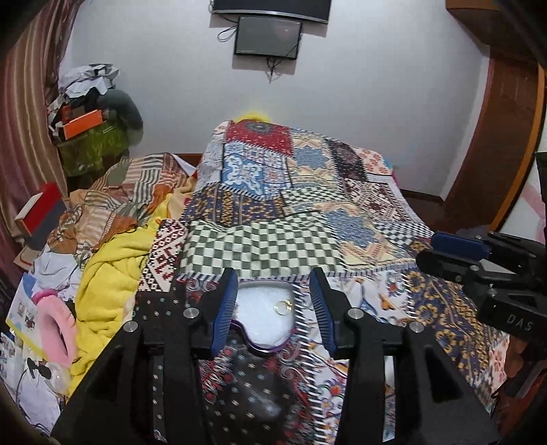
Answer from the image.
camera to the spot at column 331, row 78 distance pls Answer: about 115.6 centimeters
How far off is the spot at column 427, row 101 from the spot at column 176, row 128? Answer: about 202.3 centimeters
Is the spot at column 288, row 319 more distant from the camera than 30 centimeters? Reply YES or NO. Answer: NO
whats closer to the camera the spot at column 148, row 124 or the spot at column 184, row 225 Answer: the spot at column 184, row 225
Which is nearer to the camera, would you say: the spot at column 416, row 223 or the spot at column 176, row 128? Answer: the spot at column 416, row 223
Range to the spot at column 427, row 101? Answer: about 119.4 centimeters
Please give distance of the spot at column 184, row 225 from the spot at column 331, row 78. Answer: about 137.1 centimeters
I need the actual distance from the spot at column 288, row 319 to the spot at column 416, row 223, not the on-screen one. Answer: about 56.3 centimeters
